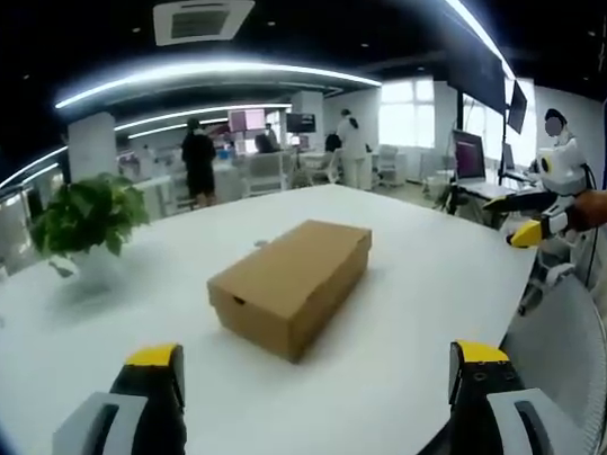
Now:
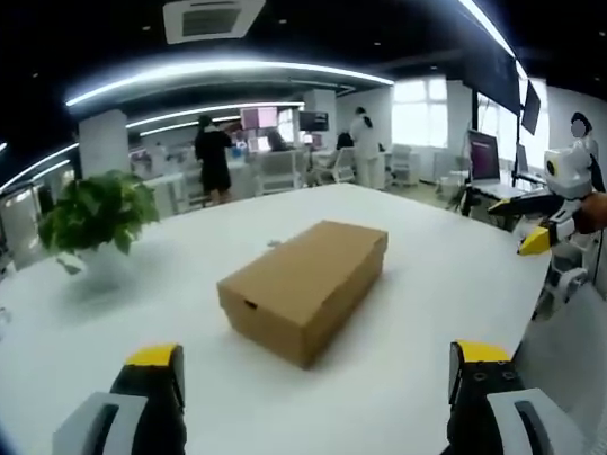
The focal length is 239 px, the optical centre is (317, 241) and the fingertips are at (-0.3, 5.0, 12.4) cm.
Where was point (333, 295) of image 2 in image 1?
[317, 291]
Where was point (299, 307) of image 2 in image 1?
[285, 302]
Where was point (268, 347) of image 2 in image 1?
[257, 343]
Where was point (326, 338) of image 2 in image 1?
[312, 333]
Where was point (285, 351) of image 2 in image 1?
[273, 346]
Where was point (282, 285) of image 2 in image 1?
[268, 282]
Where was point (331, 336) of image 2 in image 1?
[317, 330]
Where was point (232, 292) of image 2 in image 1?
[221, 289]
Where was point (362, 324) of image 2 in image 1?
[347, 320]
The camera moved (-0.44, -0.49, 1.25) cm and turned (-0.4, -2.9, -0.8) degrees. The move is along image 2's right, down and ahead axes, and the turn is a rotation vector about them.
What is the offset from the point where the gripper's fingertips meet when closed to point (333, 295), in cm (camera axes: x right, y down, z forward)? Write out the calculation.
In image 1: (317, 291)
Lens distortion: small
Without the rotation = (317, 291) rotated by (0.4, 2.9, 0.8) degrees = (328, 289)
Parallax in y = 289 - 295 = -6 px, too small to triangulate
Estimated depth ~ 29.9 cm
Right of the camera ~ 2.1 cm
Down from the camera ~ 6.9 cm
From the fingertips = (right, down, depth) - fingertips = (2.1, 6.9, 29.9) - (-0.3, 5.0, 12.4) = (2.4, 1.9, 17.5) cm
Between the fingers? no
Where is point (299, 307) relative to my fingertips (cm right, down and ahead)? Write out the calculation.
In image 1: (285, 302)
Lens distortion: small
Without the rotation = (285, 302) rotated by (0.4, 2.9, 0.8) degrees = (296, 300)
Parallax in y = 300 - 307 = -7 px, too small to triangulate
Estimated depth ~ 27.0 cm
Right of the camera ~ -2.2 cm
Down from the camera ~ 7.7 cm
From the fingertips = (right, down, depth) - fingertips = (-2.2, 7.7, 27.0) - (-0.3, 5.0, 12.4) = (-1.9, 2.7, 14.6) cm
Between the fingers? no
